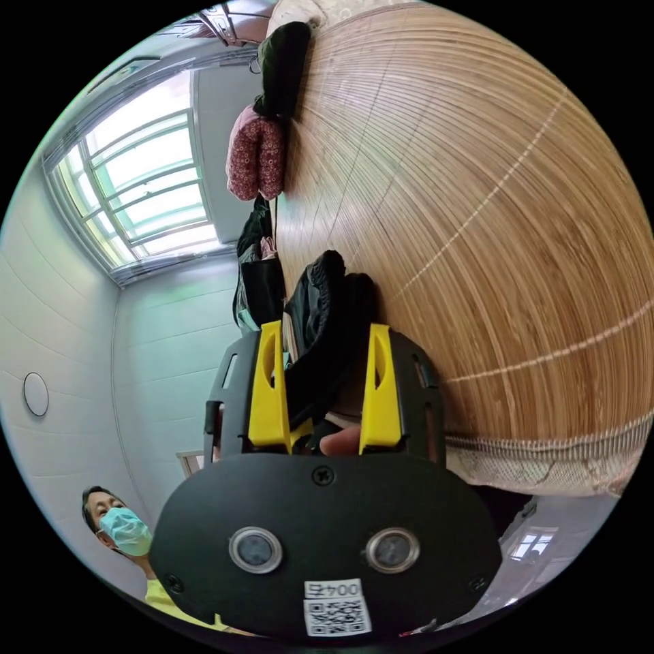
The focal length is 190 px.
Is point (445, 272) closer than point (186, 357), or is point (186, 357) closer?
point (445, 272)

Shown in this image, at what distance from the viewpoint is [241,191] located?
1.568 feet

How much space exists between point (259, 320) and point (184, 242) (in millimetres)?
2737

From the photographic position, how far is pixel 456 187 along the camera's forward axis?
0.07 meters

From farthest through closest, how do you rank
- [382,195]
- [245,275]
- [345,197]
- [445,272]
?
[245,275]
[345,197]
[382,195]
[445,272]

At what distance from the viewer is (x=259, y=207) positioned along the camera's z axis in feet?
3.44

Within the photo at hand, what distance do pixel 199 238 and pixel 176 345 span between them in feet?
5.72

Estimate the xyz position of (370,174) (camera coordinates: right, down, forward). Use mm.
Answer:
(39, -146, 138)

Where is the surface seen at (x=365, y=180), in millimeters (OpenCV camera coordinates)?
(36, -148, 149)

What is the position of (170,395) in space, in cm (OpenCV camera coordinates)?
(-221.9, 89.5, 201.3)

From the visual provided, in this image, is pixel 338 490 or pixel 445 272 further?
pixel 445 272

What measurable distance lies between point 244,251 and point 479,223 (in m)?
1.26

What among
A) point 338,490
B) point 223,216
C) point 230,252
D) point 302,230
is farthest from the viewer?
point 230,252

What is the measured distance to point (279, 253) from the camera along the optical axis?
0.85 meters

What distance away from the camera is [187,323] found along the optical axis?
2.41 m

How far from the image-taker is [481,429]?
8.2 cm

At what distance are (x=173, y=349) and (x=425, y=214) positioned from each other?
125.30 inches

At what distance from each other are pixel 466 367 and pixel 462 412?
3.1 cm

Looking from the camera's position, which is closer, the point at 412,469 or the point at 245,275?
the point at 412,469

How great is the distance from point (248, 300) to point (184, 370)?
2.09 m

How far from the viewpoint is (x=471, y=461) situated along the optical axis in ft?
0.29

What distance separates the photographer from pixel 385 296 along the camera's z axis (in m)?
0.17

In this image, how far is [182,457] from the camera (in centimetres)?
179.9
